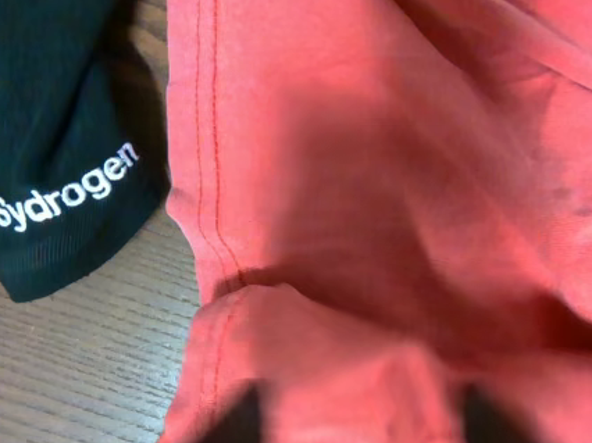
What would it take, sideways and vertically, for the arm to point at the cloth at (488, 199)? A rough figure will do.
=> 5 centimeters to the right and 1 centimeter up should do it.
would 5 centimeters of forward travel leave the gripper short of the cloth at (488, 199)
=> Yes.
